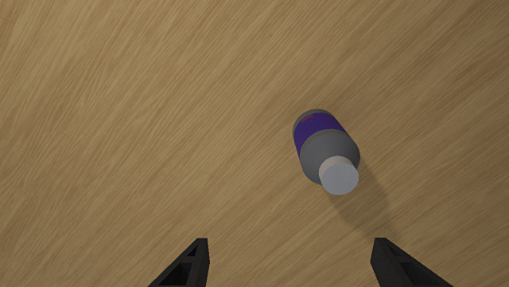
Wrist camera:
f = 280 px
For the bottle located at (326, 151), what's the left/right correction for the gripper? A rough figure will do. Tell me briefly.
2 in right, more or less.
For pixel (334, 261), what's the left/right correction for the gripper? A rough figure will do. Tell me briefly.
4 in right, more or less.
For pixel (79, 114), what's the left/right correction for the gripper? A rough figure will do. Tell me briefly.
9 in left, more or less.
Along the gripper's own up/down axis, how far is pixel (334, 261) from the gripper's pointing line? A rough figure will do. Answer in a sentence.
It's 9 in down.
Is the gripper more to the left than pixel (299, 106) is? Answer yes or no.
Yes.
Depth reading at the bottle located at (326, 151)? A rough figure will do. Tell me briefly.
Close to 10 in.
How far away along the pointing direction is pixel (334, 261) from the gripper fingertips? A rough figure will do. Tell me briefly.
About 8 in, forward only.
